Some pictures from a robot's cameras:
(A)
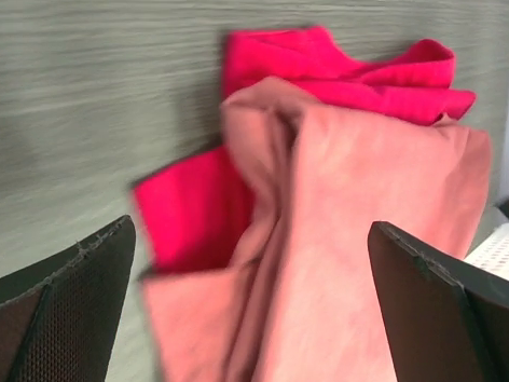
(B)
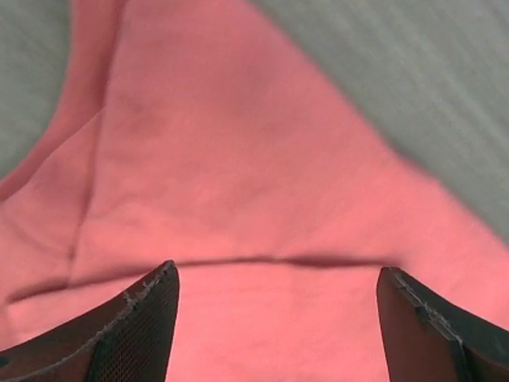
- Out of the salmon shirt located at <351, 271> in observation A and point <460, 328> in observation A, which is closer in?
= point <460, 328> in observation A
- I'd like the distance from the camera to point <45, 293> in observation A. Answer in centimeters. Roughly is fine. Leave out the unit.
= 9
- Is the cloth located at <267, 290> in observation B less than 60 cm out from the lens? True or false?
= True.
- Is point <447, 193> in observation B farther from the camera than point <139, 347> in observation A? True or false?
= True.
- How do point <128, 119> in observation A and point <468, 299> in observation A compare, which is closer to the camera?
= point <468, 299> in observation A
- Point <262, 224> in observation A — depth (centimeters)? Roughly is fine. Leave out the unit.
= 21
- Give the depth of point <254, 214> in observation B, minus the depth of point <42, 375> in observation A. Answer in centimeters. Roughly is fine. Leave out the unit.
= 14
